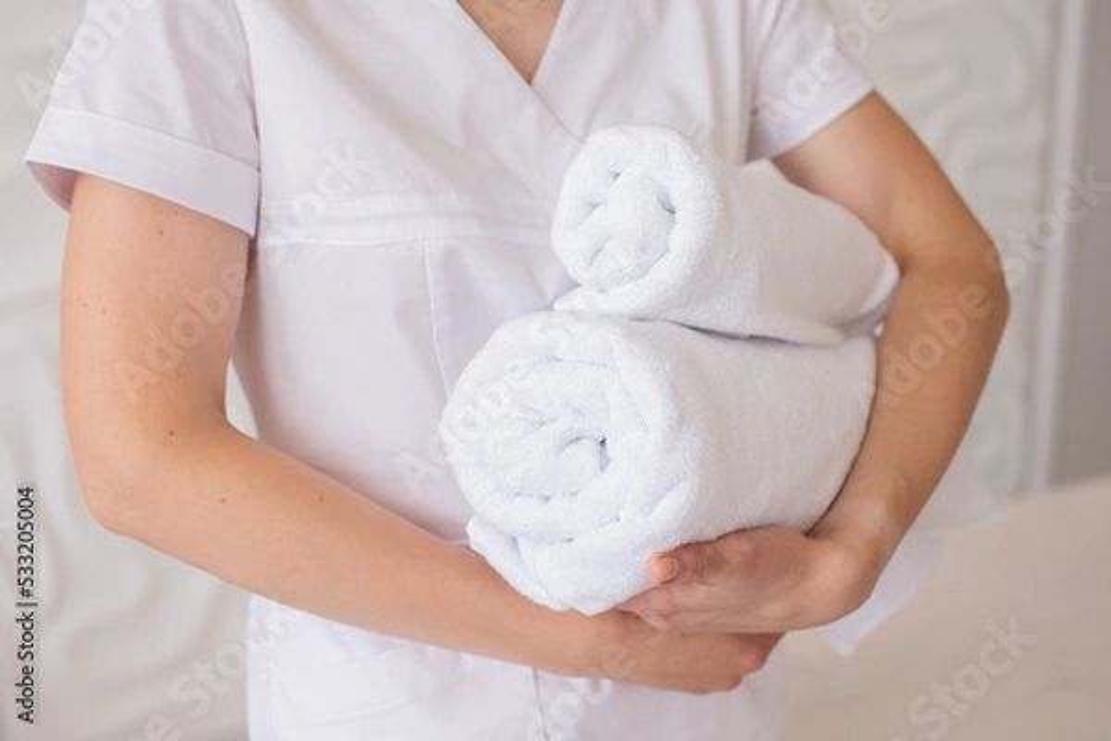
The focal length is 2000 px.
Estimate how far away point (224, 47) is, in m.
1.331
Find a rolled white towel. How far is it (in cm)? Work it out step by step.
Location: (641, 445)
Endpoints: (456, 475), (867, 408)
Size in the image = sqrt((867 - 456)^2 + (475 - 408)^2) = 416 px
Actual size: about 26.0 cm
Distance = focal length * actual size / size in the image = 2000 * 26.0 / 416 = 125.0 cm
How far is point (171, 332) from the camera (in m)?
1.274
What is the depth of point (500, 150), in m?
1.419
